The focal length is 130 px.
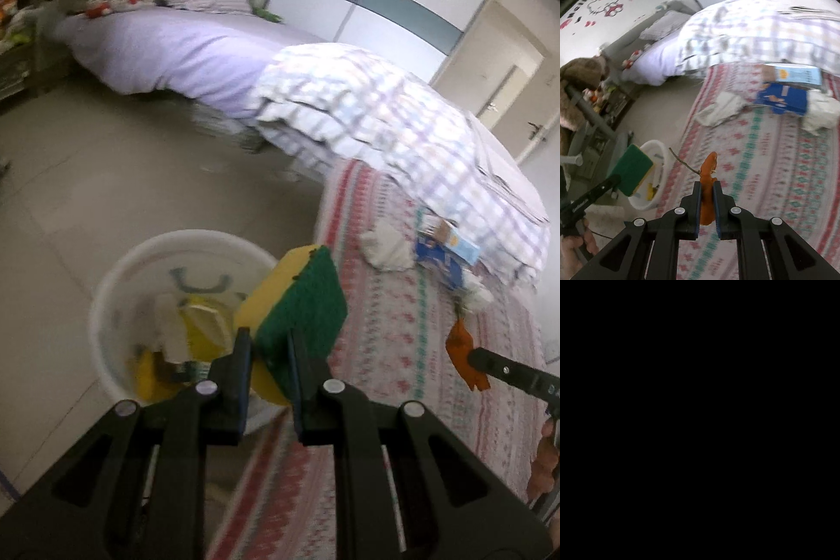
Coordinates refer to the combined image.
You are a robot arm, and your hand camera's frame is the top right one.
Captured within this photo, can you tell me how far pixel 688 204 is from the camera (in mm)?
85

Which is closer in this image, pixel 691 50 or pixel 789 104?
pixel 789 104

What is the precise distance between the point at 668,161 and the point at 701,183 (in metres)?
0.171

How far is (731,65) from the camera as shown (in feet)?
0.998

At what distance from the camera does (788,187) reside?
5.59 inches

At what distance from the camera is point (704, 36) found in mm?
311

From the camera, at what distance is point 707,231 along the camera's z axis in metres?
0.166

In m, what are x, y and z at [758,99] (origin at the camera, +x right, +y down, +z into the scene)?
(0.100, -0.072, 0.208)

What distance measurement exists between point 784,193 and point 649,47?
159.5cm

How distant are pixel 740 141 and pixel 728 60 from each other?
0.247 meters

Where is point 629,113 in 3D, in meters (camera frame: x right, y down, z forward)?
(-0.846, -0.330, 1.401)

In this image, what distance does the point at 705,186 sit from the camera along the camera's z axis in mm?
113

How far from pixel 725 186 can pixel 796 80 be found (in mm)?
225

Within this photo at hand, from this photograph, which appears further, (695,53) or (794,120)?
(695,53)

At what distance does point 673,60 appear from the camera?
58.1cm

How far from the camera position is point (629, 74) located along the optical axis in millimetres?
1097

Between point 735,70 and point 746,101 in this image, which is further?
point 735,70
